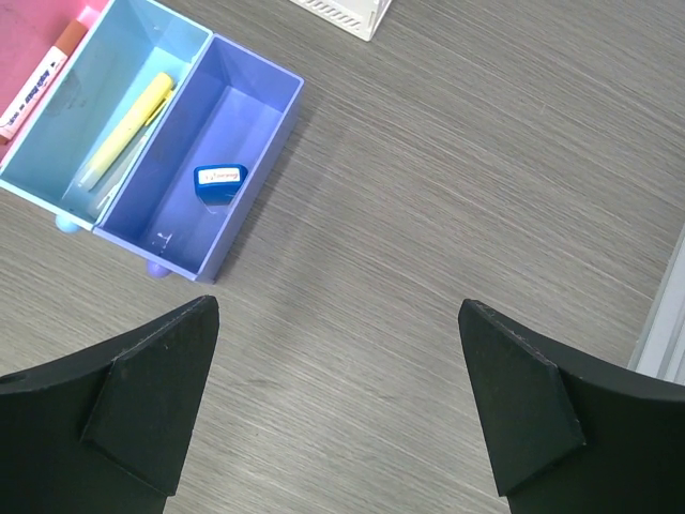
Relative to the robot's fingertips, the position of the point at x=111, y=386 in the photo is lower.
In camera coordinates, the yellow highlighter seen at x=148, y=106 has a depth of 343 mm.
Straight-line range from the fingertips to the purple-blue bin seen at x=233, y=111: 281 mm.
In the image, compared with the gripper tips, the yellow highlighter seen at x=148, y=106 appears higher.
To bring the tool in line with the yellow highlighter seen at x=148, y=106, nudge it left.
